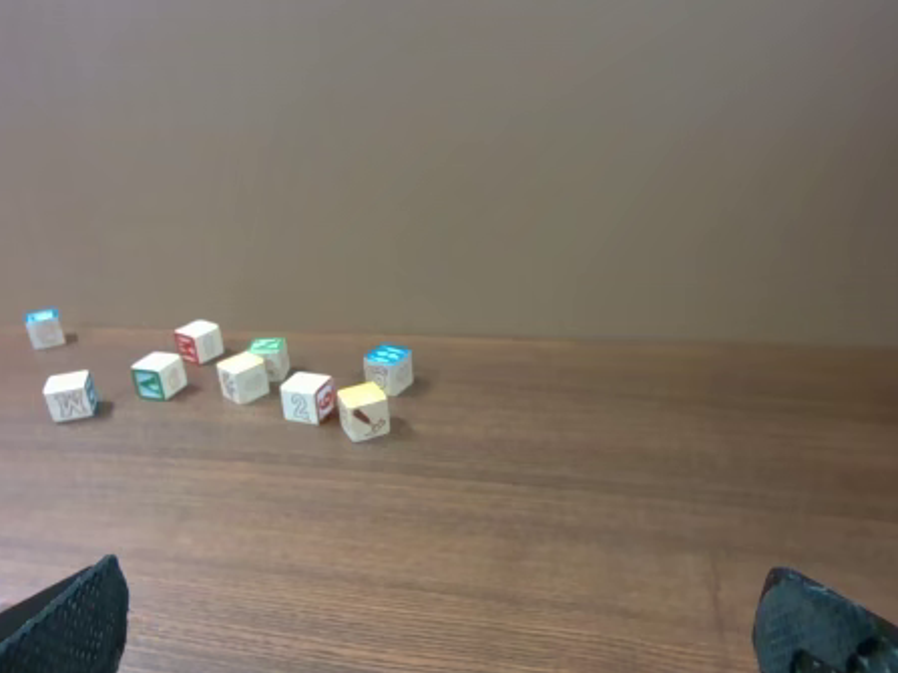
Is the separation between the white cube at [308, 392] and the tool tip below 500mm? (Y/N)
Y
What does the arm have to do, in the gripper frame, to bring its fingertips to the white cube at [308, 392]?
left: 103mm, down: 156mm and forward: 366mm
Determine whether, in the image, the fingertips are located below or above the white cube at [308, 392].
below
